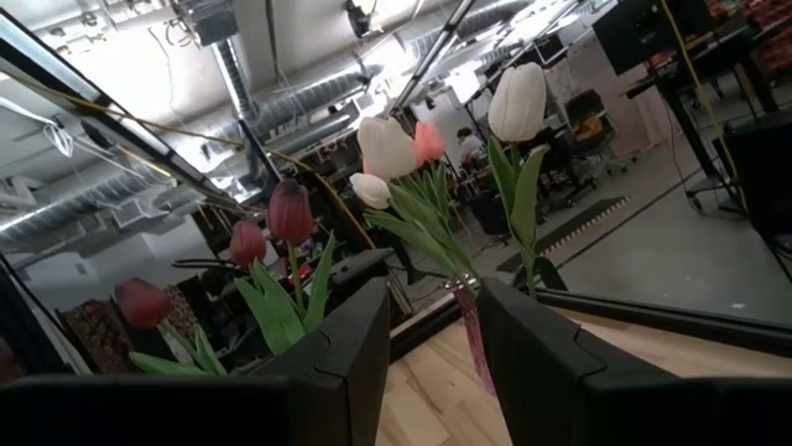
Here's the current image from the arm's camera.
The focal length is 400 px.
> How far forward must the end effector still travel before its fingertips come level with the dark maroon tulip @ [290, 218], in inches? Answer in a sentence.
Measured along the approach axis, the fingertips are short of the dark maroon tulip @ [290, 218] by 7.2 in.
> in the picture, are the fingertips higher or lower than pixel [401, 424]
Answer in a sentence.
The fingertips are higher in the picture.
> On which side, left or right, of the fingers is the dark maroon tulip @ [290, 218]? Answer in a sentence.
To line up with the dark maroon tulip @ [290, 218], the gripper must shift left.
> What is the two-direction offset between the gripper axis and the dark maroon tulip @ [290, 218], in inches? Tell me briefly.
Move 3.6 in to the left and 1.7 in down.
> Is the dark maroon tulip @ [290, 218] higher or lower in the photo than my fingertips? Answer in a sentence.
In the photo, the dark maroon tulip @ [290, 218] appears higher than the fingertips.
